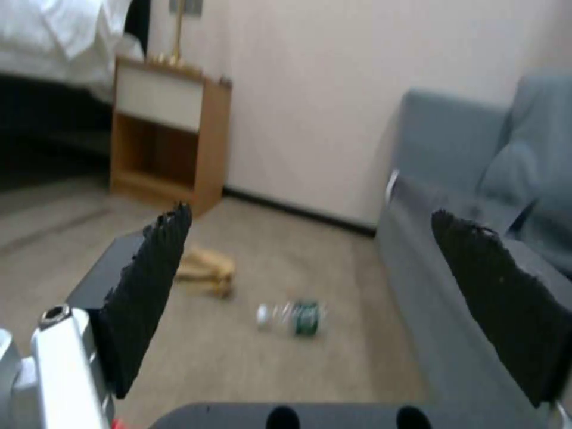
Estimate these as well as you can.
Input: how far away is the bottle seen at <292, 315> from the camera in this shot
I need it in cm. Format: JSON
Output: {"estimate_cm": 72.6}
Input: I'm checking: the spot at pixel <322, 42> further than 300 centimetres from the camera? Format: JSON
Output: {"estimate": false}
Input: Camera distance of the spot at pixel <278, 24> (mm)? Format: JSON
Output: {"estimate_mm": 1426}
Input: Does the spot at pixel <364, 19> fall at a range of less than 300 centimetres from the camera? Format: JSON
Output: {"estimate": true}
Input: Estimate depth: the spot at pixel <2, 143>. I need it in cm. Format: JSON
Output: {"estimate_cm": 150.1}
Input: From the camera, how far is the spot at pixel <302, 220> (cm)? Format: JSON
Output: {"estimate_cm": 151.9}
